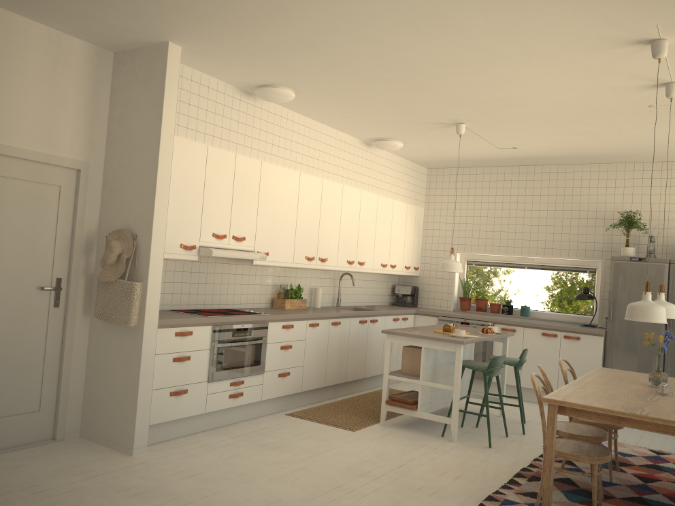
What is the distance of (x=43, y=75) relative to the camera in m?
4.11

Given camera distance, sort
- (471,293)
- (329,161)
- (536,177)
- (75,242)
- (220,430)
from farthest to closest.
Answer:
(471,293) → (536,177) → (329,161) → (220,430) → (75,242)

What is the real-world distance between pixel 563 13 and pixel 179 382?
3.57m

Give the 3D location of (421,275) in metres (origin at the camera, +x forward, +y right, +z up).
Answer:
(8.49, 1.18, -0.32)

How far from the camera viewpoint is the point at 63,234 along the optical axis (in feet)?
14.2

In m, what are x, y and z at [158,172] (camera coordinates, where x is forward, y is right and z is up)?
(4.22, -1.25, 0.57)

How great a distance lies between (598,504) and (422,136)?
4004 mm

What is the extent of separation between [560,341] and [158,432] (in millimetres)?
4566

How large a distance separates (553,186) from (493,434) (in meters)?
3.50

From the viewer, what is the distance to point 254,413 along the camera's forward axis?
17.7ft

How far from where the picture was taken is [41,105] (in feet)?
13.5

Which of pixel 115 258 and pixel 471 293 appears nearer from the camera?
pixel 115 258

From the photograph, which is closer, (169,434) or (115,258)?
(115,258)

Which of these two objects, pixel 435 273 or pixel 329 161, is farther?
pixel 435 273

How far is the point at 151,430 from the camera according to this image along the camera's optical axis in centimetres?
442

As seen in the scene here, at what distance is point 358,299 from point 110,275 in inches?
157

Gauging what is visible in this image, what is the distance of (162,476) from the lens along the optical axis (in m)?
3.83

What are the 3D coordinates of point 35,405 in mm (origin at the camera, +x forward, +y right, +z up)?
(4235, -2115, -1065)

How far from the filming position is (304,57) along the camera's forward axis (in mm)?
4355

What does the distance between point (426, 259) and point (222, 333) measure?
13.8 feet

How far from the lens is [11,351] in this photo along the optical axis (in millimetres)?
4074

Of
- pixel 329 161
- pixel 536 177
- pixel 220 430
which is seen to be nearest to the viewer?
pixel 220 430

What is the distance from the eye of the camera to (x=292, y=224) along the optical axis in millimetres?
5989
